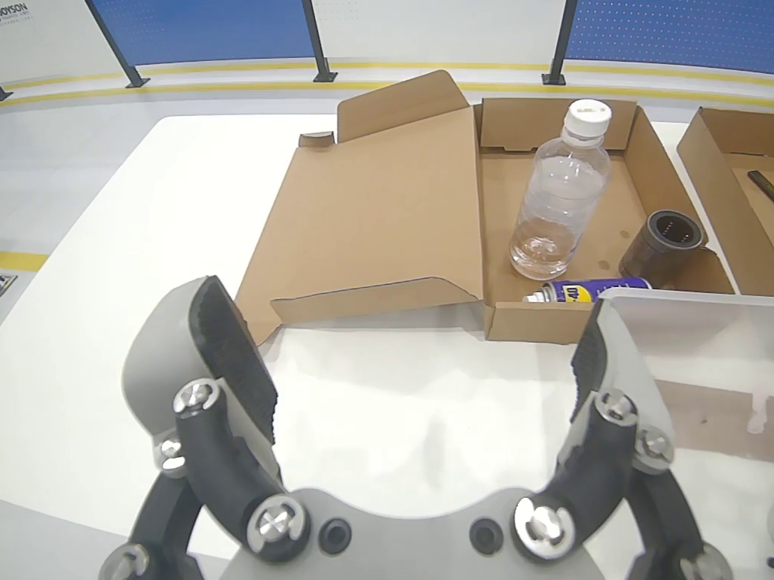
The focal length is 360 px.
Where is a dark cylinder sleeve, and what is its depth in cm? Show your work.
Location: (670, 236)
Edges: (638, 234), (684, 264)
Apparent size = √((684 − 638)² + (264 − 234)²) = 55 px
Real size ≈ 4.9 cm
Depth = focal length × real size ÷ apparent size = 360 × 4.9 ÷ 55 = 32.1 cm
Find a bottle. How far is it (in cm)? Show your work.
Location: (570, 175)
Edges: (530, 179), (598, 199)
Apparent size = √((598 − 530)² + (199 − 179)²) = 71 px
Real size ≈ 5.7 cm
Depth = focal length × real size ÷ apparent size = 360 × 5.7 ÷ 71 = 28.9 cm
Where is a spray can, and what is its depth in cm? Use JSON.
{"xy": [559, 289], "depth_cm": 33.4}
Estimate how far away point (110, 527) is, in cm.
28.2
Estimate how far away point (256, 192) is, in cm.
50.5
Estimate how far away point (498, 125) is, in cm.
49.0
